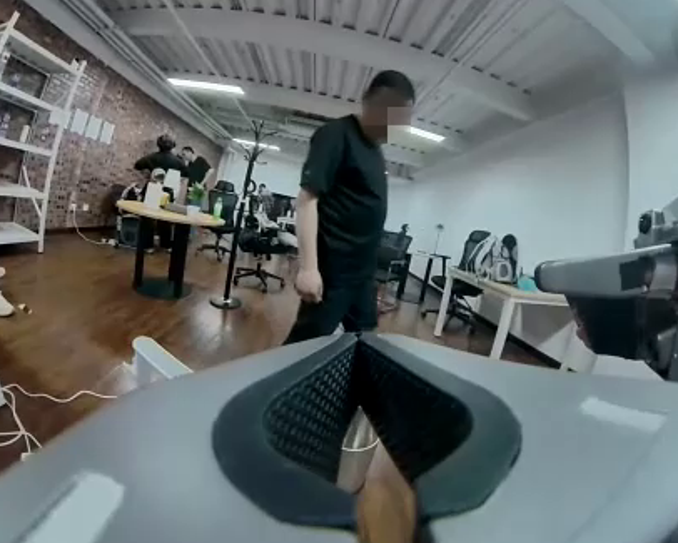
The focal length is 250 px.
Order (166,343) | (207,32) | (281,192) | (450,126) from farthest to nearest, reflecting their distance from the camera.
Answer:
(281,192) → (450,126) → (207,32) → (166,343)

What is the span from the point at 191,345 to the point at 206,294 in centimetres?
91.8

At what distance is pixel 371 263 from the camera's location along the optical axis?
3.584 ft

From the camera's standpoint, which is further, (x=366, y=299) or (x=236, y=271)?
(x=236, y=271)

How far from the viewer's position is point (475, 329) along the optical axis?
2936mm

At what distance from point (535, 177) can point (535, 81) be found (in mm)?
1151

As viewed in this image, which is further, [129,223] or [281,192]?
[281,192]

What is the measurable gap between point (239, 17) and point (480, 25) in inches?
97.15

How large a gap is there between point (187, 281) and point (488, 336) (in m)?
3.447

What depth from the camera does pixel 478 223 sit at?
11.279 ft

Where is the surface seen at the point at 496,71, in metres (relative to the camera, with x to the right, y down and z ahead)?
(1.779, -2.142, 1.912)

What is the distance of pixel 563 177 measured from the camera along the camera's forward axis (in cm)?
189.7

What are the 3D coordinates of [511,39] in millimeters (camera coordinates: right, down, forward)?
(1636, -2072, 1391)

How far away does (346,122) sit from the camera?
826mm

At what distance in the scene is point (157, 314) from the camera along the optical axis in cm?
177.6

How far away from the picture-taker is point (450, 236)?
4.260 m

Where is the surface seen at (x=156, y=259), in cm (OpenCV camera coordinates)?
(-232.5, -5.2, 287.5)

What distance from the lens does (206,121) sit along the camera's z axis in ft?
14.727

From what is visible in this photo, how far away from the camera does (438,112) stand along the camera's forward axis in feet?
10.835

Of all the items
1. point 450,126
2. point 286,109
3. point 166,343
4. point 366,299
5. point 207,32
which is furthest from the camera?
point 286,109

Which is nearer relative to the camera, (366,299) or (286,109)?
(366,299)

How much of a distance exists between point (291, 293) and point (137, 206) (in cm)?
191.0

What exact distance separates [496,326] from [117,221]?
219.02 inches
